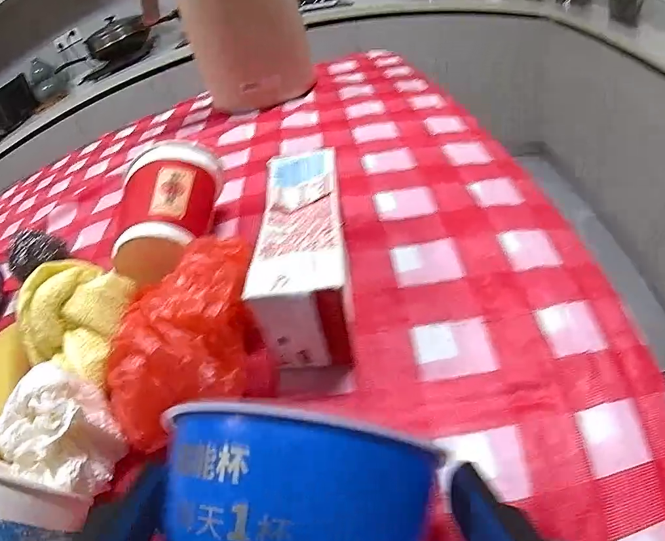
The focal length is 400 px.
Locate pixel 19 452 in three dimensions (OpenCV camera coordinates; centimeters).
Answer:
(-11.6, 6.1, 10.4)

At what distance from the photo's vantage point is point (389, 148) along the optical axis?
303 mm

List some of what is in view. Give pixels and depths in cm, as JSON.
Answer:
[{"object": "short blue paper cup", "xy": [295, 526], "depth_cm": 6.5}, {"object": "red checked table", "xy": [531, 297], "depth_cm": 18.3}]

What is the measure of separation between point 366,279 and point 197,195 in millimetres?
109

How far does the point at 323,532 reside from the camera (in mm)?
65

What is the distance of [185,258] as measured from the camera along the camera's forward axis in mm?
168

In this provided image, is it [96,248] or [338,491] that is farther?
[96,248]

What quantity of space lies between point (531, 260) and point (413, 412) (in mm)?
111

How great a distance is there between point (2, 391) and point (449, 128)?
0.375m

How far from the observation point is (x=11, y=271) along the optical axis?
0.813 ft

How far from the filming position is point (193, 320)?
5.22 inches

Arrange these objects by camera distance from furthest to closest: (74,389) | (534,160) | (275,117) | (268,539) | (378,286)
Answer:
(534,160) > (275,117) > (378,286) > (74,389) > (268,539)

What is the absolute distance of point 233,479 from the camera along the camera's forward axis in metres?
0.071

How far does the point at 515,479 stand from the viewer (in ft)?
0.404

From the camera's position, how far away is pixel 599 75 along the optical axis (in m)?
1.159

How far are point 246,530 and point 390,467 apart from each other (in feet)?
0.106

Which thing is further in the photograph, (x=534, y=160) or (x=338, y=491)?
(x=534, y=160)

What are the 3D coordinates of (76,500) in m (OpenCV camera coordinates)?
(-0.094, 0.079, 0.107)
